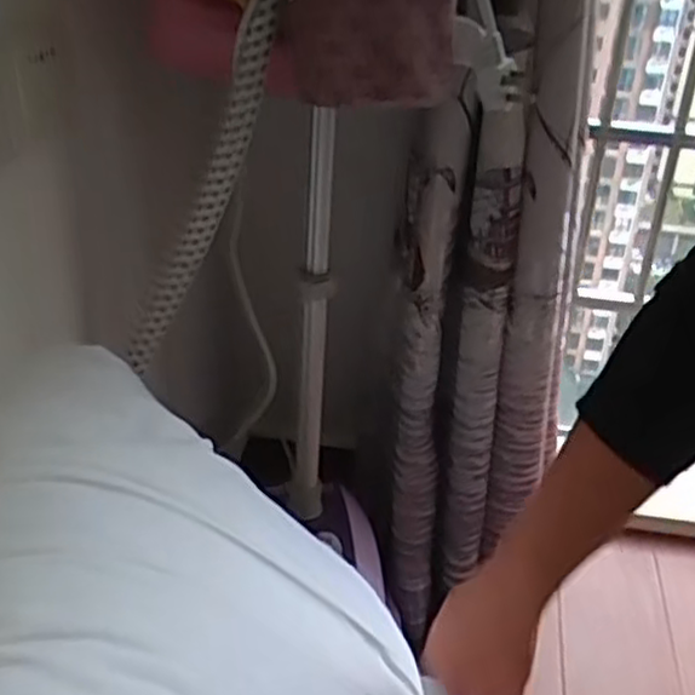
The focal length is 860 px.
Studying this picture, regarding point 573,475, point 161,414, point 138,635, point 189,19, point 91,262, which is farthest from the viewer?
point 91,262

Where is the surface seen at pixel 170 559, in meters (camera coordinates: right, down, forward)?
(-0.087, 0.104, 0.428)

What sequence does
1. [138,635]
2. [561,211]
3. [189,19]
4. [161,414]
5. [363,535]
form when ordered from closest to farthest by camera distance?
[138,635], [161,414], [189,19], [561,211], [363,535]

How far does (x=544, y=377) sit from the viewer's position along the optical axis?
3.141 feet

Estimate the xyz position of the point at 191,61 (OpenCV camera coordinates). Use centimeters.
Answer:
(-12.6, -23.3, 69.0)

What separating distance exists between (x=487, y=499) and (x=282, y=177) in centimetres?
48.2

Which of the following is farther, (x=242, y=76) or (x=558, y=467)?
(x=242, y=76)

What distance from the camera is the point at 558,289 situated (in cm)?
89.5

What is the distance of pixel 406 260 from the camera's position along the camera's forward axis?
99.6cm

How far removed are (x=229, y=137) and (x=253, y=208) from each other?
0.313 ft

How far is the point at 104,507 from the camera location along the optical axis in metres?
0.437

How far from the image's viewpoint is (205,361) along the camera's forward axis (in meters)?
0.833

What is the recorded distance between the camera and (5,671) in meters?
0.343

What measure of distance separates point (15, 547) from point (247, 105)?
398mm

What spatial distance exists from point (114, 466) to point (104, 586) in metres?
0.087

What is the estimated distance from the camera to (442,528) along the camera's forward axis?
107.0cm

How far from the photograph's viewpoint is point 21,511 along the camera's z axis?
0.419 meters

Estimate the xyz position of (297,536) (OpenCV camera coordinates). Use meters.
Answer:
(-0.037, 0.141, 0.645)

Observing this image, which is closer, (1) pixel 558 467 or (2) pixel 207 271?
(1) pixel 558 467

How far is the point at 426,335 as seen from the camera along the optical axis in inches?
36.07

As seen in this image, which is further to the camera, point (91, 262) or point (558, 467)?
point (91, 262)

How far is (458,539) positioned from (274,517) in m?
0.490

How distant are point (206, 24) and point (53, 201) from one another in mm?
185
